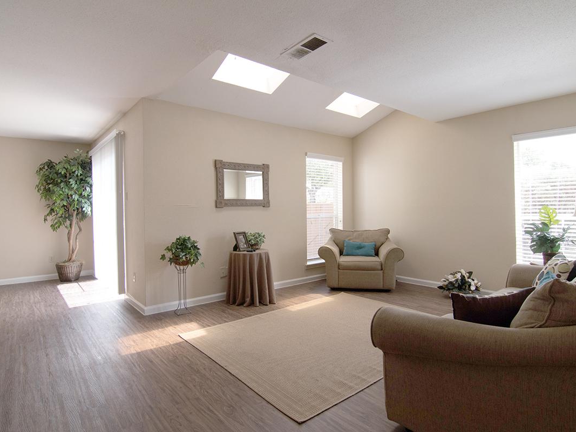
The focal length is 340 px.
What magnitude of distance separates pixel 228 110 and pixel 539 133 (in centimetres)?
403

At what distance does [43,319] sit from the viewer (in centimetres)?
387

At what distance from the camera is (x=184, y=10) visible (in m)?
2.33

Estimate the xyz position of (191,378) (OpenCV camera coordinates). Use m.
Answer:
(-0.71, 1.20, 2.47)

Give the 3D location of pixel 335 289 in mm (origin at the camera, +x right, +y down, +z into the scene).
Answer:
(742, 1145, 5266)

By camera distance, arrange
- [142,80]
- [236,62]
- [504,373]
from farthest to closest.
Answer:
1. [236,62]
2. [142,80]
3. [504,373]

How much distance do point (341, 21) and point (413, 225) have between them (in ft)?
12.6

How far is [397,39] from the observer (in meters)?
2.78

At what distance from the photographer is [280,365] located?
2.65m

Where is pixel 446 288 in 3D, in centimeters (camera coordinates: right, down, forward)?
(219, 100, 467)

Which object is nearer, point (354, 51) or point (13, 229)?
point (354, 51)

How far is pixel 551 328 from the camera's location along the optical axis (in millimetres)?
1425

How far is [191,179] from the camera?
440 centimetres

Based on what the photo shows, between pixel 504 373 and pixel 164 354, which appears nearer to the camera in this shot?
pixel 504 373

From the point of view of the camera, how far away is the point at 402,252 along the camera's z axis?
5077mm

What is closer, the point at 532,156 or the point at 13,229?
the point at 532,156

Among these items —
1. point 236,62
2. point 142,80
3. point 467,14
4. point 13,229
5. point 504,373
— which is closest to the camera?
point 504,373

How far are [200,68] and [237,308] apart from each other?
9.45 feet

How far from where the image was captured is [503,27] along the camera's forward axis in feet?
8.55

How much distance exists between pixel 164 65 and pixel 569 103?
464cm

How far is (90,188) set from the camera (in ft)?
20.3

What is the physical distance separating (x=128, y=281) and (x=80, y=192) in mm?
2482

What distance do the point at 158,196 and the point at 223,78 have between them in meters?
1.67
